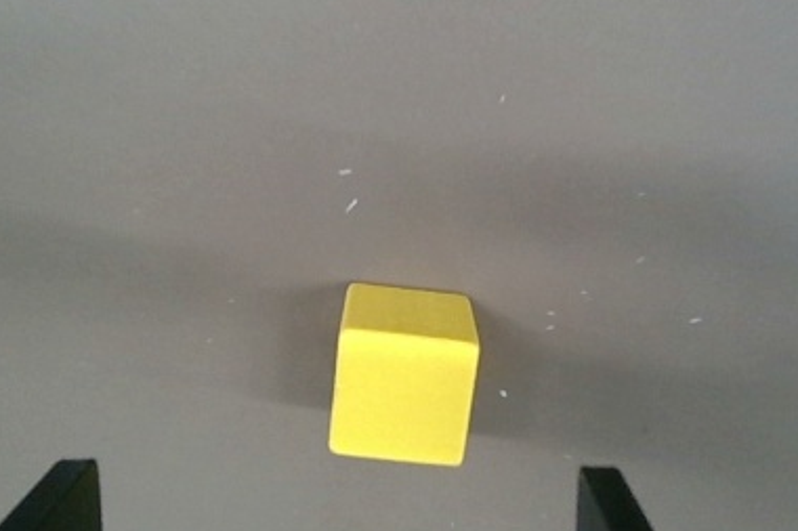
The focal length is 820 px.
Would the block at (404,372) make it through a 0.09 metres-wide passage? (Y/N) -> Y
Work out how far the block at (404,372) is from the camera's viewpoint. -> Depth: 29.3 centimetres.
